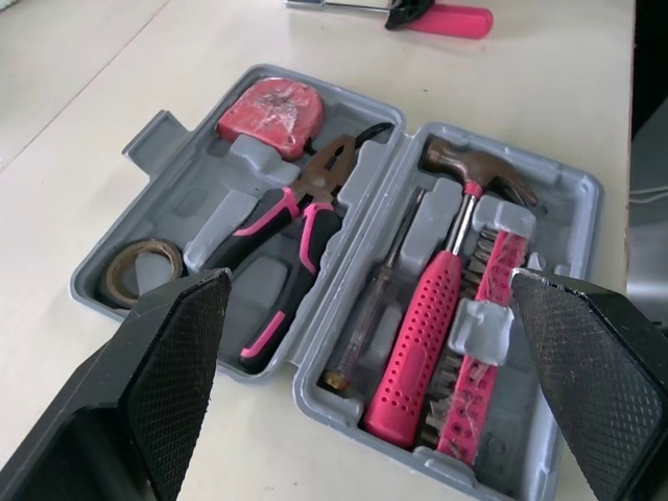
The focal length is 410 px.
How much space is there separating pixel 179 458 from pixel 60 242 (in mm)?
228

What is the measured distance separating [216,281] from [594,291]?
3.01 inches

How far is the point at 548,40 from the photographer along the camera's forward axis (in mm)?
354

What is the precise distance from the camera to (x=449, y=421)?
0.19 meters

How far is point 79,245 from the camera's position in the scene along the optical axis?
245mm

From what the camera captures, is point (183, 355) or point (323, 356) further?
point (323, 356)

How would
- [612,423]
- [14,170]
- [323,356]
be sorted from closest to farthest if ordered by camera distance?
[612,423], [323,356], [14,170]

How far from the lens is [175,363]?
0.07m

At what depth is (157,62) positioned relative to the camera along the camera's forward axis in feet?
1.08

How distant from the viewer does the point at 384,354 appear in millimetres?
206

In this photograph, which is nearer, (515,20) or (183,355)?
(183,355)

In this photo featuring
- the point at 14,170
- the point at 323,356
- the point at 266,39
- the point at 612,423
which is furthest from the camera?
the point at 266,39

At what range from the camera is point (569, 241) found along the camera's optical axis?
24.3 cm

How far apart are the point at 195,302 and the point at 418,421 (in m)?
0.15

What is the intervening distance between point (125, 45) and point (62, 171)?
13.7 centimetres

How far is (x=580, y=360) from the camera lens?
74 millimetres

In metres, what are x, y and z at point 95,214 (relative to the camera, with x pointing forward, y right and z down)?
(0.256, -0.151, -0.023)

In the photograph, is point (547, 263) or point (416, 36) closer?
point (547, 263)

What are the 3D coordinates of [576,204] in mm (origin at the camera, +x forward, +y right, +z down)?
(255, 151, -29)

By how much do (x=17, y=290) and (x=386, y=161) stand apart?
227mm

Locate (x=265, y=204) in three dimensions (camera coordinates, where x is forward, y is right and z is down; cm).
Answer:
(23.9, -4.1, -2.7)

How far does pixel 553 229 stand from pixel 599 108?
140mm

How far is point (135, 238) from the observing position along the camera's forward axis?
9.16 inches
